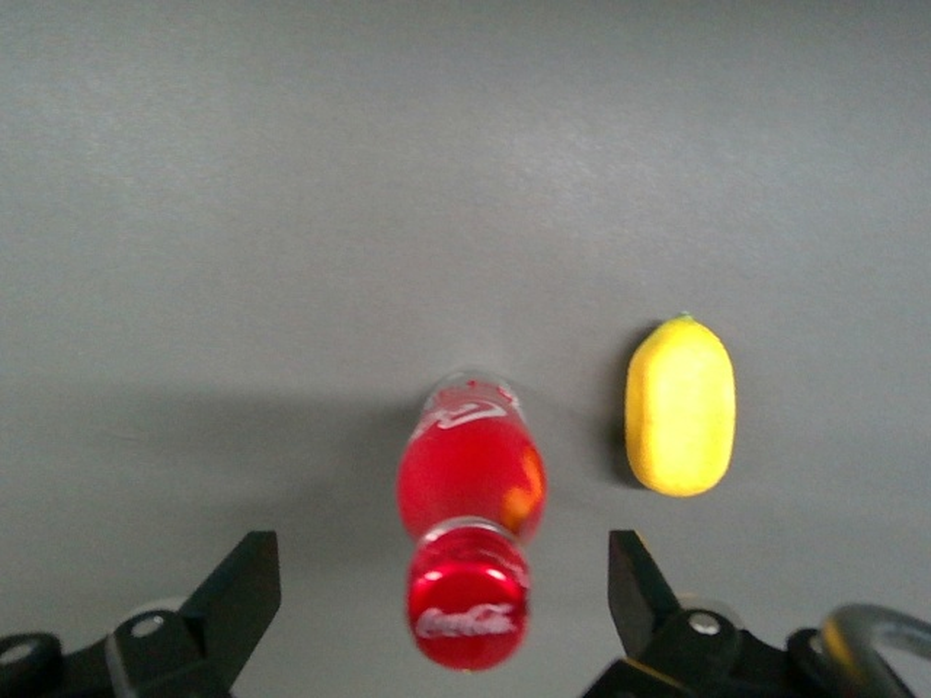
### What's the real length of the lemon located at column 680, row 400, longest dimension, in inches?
Estimated 3.4 in.

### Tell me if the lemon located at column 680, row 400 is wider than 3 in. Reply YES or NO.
NO

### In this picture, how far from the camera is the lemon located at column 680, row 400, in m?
0.256 m or so.

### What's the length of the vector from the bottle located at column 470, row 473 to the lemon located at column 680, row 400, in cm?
That's roughly 13.2 cm.

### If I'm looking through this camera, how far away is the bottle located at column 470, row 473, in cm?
I'd say 16.6 cm.

